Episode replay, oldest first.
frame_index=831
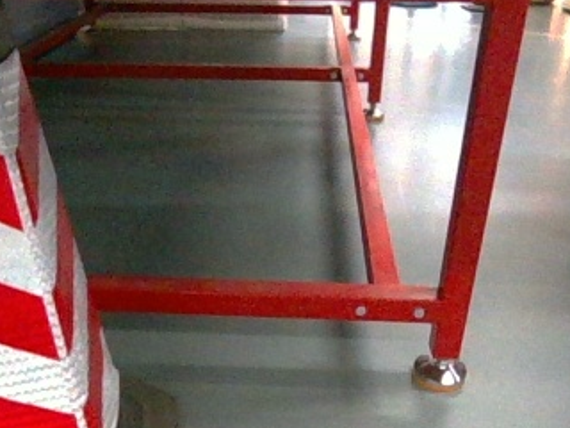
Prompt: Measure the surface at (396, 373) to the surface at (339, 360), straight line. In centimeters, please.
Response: 9.1

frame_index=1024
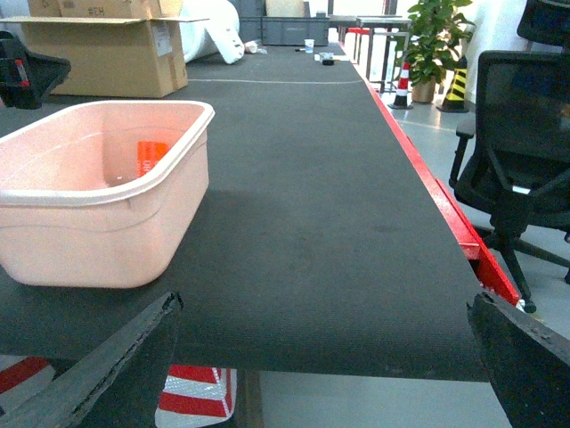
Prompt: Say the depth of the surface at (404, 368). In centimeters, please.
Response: 39.0

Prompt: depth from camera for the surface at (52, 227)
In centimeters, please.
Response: 35.5

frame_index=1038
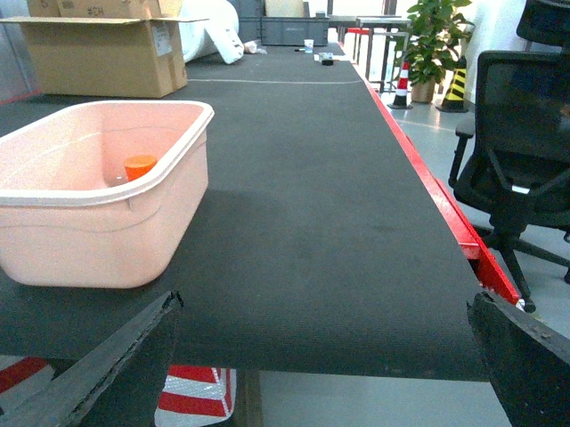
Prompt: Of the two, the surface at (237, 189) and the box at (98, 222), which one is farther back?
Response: surface at (237, 189)

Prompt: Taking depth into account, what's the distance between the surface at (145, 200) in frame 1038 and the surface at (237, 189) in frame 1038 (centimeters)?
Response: 30.9

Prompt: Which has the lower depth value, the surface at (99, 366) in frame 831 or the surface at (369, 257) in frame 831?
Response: surface at (99, 366) in frame 831

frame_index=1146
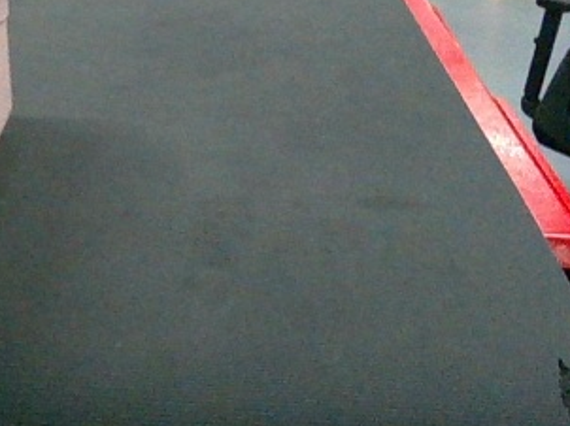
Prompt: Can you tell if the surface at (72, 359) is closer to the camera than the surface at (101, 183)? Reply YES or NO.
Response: YES

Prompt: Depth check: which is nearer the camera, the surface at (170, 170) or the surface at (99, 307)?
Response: surface at (99, 307)

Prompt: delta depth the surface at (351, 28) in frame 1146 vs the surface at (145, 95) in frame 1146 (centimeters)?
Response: 18.3

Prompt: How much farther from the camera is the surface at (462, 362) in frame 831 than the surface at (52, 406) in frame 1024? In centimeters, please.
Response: 101.2

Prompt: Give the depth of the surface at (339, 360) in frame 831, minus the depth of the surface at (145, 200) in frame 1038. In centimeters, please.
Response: 76.0

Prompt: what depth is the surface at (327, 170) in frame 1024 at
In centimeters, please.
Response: 74.6

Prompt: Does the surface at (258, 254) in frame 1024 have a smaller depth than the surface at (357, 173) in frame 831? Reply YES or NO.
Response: YES

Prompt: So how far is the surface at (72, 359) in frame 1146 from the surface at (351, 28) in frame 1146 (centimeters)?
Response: 58.8

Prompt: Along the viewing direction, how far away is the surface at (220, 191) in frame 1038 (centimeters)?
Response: 65.3

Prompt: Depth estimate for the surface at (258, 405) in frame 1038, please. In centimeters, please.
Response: 112.0

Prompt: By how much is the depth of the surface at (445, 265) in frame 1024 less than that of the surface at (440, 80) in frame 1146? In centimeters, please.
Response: 30.0

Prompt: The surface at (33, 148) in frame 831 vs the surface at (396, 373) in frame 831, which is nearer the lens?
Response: surface at (33, 148) in frame 831

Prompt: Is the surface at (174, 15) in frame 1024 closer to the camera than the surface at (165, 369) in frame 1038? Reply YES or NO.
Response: NO

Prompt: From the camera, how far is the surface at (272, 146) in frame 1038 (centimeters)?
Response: 86.5

